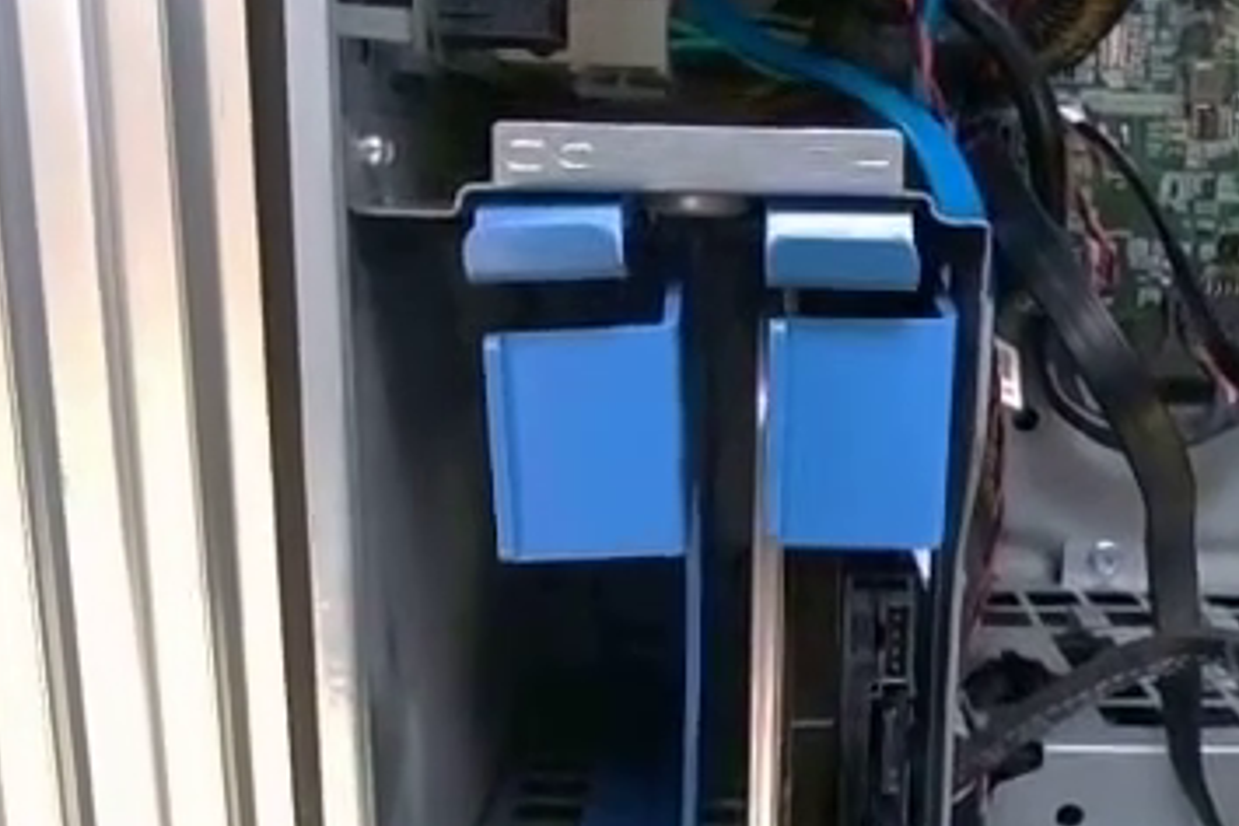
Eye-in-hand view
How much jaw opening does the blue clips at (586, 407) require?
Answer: 2.2 centimetres
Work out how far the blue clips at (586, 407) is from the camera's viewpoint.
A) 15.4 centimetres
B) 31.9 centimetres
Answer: A) 15.4 centimetres
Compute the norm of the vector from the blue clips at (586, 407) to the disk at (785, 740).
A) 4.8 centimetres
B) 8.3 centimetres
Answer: A) 4.8 centimetres
